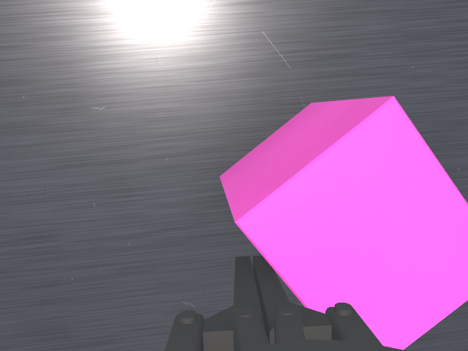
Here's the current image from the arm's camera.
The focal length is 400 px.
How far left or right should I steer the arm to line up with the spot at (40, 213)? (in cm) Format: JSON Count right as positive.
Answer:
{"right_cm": -11.1}
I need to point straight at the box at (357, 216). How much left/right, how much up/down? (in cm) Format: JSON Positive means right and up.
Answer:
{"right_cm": 3.3, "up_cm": 3.1}
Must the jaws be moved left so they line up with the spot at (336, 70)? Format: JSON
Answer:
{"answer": false}
